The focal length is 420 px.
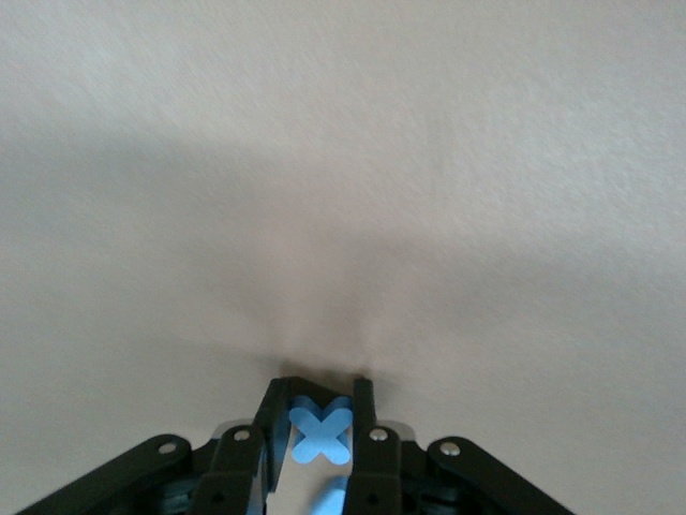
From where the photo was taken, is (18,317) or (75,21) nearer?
(75,21)

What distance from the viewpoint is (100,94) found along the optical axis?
140 millimetres

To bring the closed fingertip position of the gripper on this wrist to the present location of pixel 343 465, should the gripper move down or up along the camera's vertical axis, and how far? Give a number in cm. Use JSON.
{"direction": "down", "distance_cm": 1.9}

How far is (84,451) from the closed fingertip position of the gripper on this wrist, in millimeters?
97

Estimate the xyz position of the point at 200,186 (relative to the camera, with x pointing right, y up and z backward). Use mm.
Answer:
(-51, 27, -145)

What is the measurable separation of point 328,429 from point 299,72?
12.3 cm

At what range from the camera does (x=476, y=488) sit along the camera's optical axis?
95mm

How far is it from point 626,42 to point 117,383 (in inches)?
8.58

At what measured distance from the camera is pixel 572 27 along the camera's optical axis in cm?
13.4

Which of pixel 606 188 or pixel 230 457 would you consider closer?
pixel 230 457

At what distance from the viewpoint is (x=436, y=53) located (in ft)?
0.445

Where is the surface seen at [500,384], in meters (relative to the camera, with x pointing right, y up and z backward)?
(0.059, -0.047, -0.159)

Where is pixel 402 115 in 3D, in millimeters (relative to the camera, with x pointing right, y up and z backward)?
(19, 49, -140)

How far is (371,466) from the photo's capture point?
0.101 m

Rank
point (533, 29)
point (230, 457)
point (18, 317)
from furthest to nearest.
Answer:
point (18, 317) → point (533, 29) → point (230, 457)

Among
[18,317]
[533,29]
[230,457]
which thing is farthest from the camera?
[18,317]

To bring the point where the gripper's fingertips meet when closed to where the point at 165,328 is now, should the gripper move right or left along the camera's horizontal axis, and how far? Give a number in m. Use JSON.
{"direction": "left", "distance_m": 0.058}

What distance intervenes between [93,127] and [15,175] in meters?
0.034

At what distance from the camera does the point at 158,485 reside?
102 millimetres

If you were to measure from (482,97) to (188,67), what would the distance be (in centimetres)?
9.9

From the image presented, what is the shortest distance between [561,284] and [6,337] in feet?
0.686

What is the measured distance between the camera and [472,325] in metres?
0.154

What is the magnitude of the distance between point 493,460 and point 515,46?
0.126m

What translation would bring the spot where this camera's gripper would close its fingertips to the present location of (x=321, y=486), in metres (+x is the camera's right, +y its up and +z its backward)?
(0.000, -0.030, -0.005)

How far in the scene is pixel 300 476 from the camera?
6.62 inches

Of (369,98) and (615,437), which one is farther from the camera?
(615,437)

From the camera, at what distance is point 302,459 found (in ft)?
0.490
